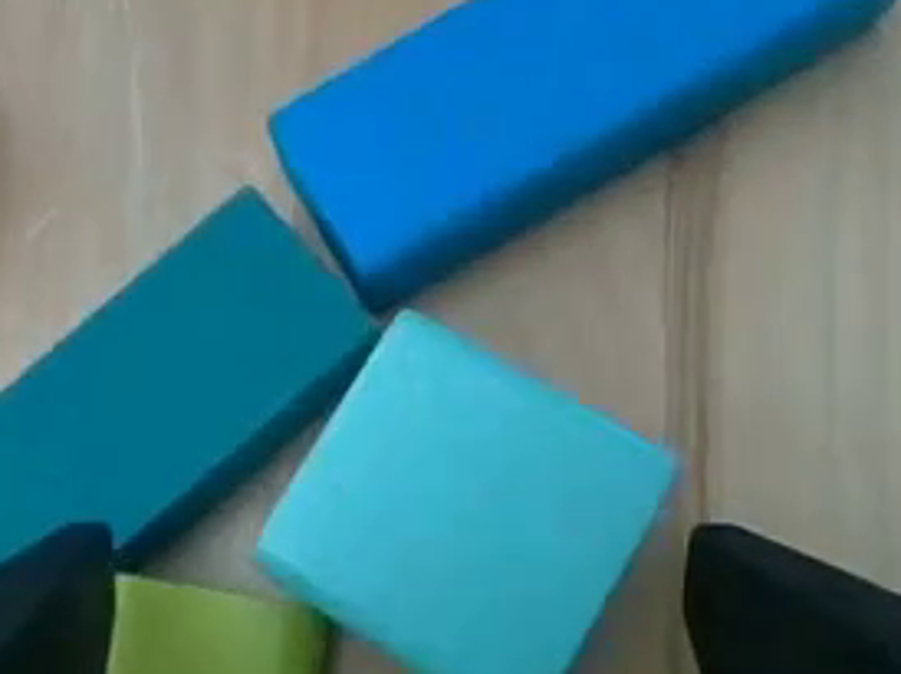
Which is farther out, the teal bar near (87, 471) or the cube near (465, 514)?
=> The more distant is the teal bar.
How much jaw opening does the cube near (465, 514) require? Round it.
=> About 0.03 m, judging by the image.
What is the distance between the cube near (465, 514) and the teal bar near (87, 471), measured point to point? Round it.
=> I'd say 0.04 m.
